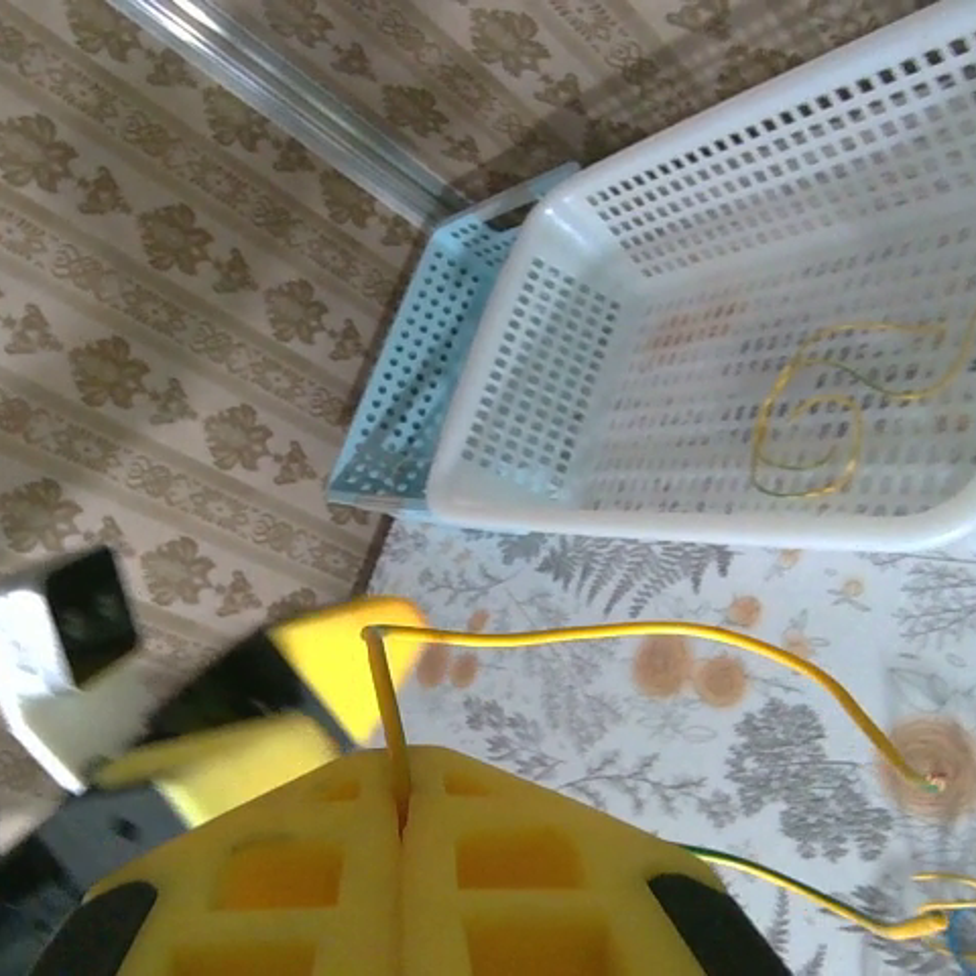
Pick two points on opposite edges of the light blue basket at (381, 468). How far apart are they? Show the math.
Physical size ≈ 29.8 cm
Opposite edges: (373, 508), (508, 190)
Size in the image = √((508 − 373)² + (508 − 190)²) = 345 px
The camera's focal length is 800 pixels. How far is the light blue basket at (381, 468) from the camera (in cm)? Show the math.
Distance from the camera = focal length × physical size ÷ size in the image = 800 × 29.8 ÷ 345 = 69.1 cm
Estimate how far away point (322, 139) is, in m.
0.79
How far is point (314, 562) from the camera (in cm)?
81.9
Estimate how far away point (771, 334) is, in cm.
48.6
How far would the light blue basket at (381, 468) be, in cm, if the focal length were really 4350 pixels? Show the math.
Distance from the camera = focal length × physical size ÷ size in the image = 4350 × 29.8 ÷ 345 = 375.7 cm
